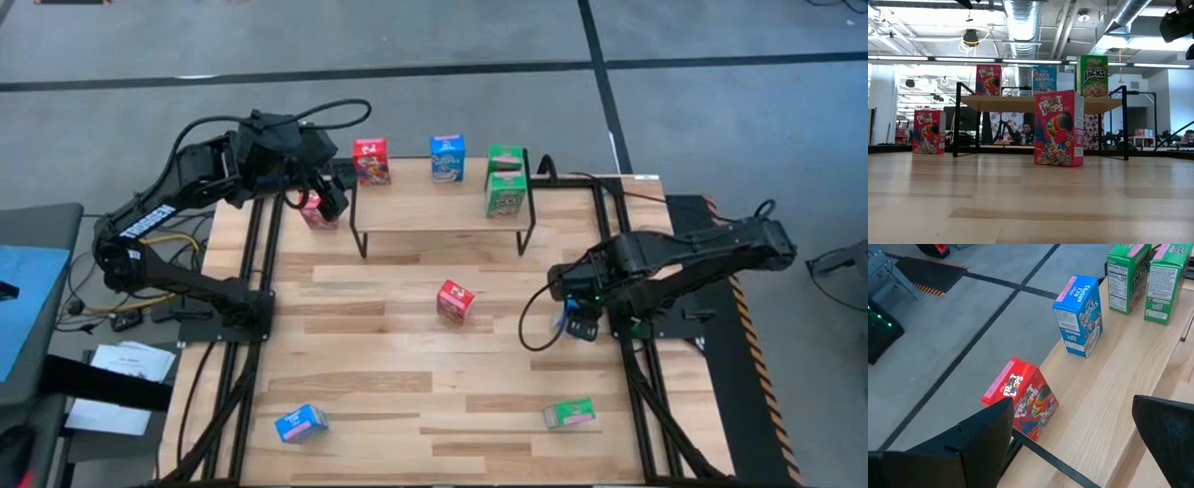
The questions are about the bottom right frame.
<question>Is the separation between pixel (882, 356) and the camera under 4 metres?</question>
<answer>yes</answer>
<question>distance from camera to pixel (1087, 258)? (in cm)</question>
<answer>Estimated at 216.9 centimetres.</answer>
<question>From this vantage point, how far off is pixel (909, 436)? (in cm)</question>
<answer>About 172.6 centimetres.</answer>
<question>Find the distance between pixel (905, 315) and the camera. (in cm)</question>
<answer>Looks like 261.6 centimetres.</answer>
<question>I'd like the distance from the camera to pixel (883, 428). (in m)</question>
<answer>Around 1.851 metres.</answer>
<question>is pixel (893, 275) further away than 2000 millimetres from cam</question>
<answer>yes</answer>
